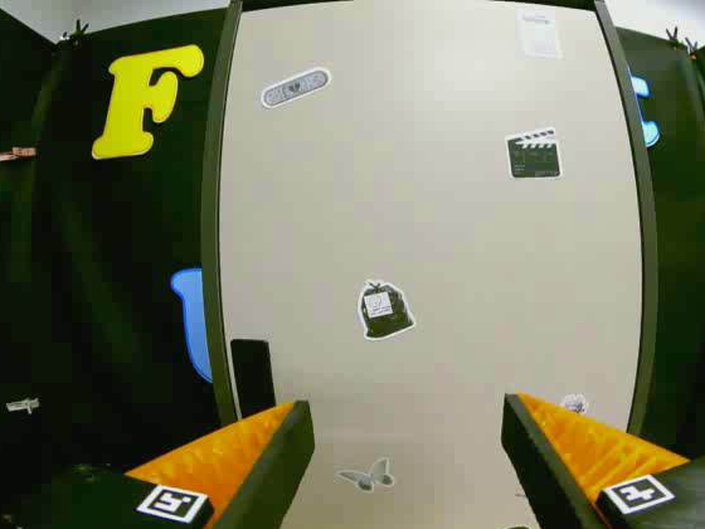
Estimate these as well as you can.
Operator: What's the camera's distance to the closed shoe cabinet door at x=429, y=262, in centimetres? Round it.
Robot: 28 cm.
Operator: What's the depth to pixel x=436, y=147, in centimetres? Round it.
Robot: 28 cm.
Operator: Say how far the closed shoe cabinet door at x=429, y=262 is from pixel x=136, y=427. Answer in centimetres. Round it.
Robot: 86 cm.
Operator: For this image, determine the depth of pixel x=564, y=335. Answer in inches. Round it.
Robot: 10 in.
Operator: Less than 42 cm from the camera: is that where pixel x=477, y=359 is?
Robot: Yes.
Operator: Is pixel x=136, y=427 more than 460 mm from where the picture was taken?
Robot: Yes.
